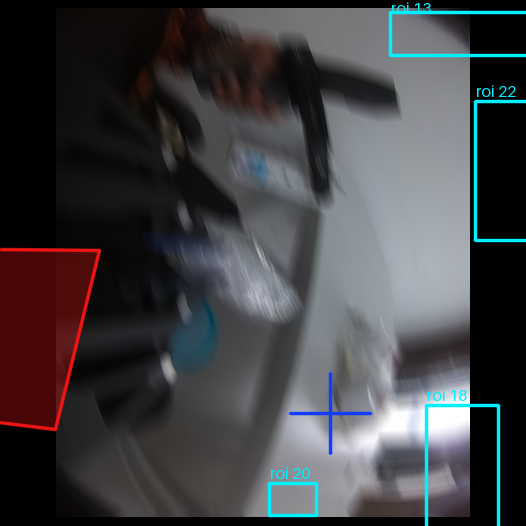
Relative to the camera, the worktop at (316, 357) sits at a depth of 23.8 centimetres.
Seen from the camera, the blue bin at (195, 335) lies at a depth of 66.7 centimetres.
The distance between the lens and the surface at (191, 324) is 70.2 centimetres.
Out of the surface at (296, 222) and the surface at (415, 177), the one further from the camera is the surface at (296, 222).
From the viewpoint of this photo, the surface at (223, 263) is 12.5 centimetres away.
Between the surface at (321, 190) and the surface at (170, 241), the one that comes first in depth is the surface at (170, 241).
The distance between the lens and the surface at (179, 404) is 64.3 centimetres.
